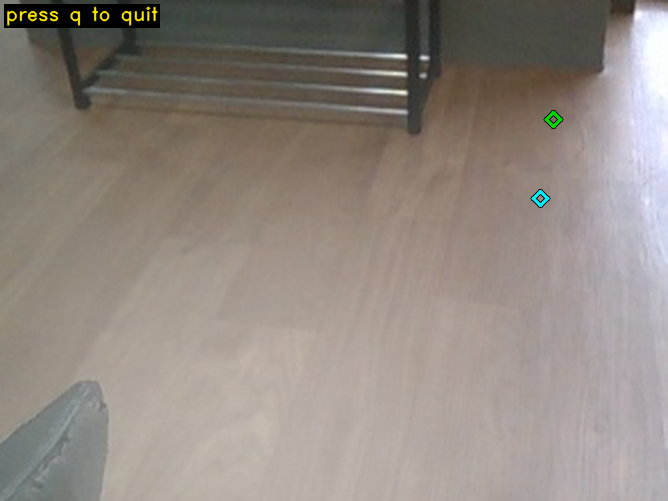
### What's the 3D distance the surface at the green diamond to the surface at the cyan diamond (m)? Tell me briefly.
Roughly 0.205 m.

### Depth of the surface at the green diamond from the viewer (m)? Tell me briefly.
It's roughly 1.225 m from the lens.

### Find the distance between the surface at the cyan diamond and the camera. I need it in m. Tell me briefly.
Estimated at 1.068 m.

